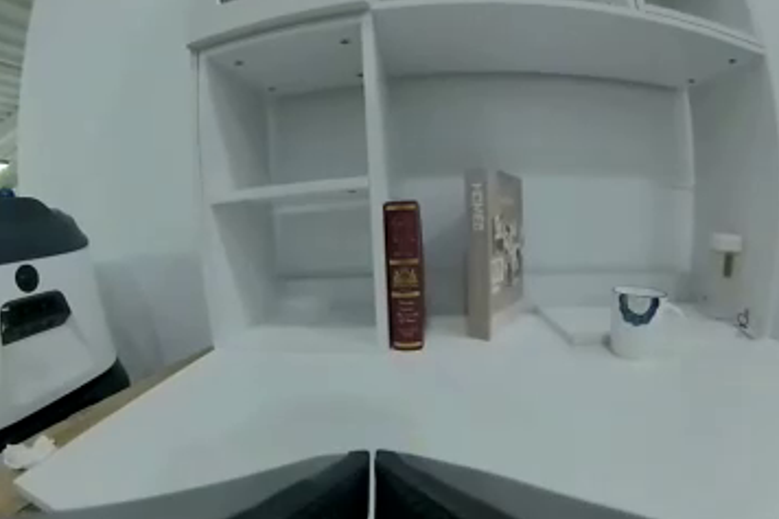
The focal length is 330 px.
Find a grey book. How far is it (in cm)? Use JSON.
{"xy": [491, 252], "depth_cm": 50.8}
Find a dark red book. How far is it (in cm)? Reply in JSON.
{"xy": [403, 274], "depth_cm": 48.5}
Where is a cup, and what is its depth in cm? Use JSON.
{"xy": [633, 314], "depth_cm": 38.6}
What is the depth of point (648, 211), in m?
0.60
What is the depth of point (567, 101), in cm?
59.3
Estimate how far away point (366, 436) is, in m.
0.30
